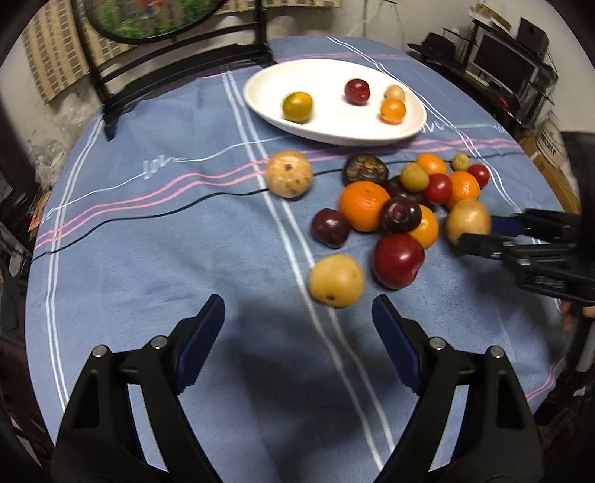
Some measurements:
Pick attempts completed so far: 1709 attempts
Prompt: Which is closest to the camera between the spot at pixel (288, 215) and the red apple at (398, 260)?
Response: The red apple at (398, 260)

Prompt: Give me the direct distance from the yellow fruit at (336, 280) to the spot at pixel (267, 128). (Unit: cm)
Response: About 20.7cm

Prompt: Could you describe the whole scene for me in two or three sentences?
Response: A table covered with a blue cloth striped in white, pink and black holds a cluster of round fruit in orange, red, yellow and dark purple. A white oval plate with a few small fruits sits toward the back. Black gripper fingers reach in from the bottom, another black gripper is at the right, and a computer monitor stands in the background.

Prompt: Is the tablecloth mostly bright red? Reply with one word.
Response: No

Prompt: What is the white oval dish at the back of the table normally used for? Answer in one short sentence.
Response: It is normally used for holding or serving food.

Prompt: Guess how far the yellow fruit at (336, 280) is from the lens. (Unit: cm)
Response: About 14.5cm

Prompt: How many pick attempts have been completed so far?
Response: 1709 attempts

